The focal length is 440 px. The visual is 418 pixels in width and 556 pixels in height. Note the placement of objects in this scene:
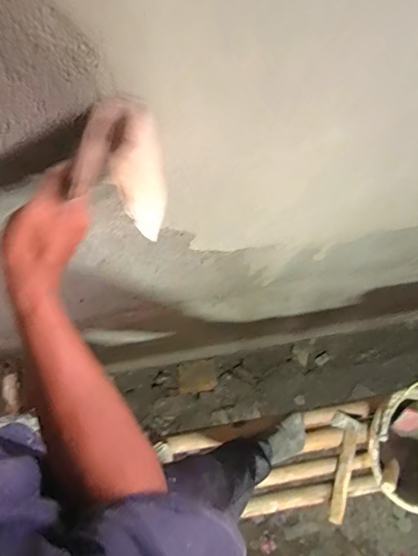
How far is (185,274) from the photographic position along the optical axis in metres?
0.91

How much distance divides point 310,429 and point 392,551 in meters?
1.57

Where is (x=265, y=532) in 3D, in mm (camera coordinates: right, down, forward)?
(289, 1269, 2196)

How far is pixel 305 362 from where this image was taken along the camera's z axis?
2513 mm

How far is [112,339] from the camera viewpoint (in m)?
1.46

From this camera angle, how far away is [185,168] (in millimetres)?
503

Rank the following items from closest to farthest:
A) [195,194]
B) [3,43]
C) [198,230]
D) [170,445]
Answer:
[3,43] → [195,194] → [198,230] → [170,445]

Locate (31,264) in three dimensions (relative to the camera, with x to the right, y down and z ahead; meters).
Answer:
(-0.152, -0.013, 0.392)

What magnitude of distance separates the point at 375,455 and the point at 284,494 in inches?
11.34

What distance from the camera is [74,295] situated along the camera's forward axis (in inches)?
36.78

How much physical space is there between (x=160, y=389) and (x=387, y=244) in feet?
6.03

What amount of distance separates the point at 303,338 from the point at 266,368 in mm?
276

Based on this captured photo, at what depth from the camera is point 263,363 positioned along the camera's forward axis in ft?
8.19

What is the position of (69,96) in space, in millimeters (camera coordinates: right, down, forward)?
(-118, -155, 379)

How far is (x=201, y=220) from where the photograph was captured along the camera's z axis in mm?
663

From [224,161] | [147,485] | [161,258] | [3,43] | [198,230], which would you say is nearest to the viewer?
[3,43]

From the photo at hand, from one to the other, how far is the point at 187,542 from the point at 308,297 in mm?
1037

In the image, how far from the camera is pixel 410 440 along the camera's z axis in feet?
3.53

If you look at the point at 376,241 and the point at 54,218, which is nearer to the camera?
the point at 54,218

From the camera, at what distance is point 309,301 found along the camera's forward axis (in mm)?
1371

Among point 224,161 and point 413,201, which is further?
point 413,201

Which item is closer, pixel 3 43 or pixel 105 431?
pixel 3 43

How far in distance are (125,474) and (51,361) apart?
114 millimetres
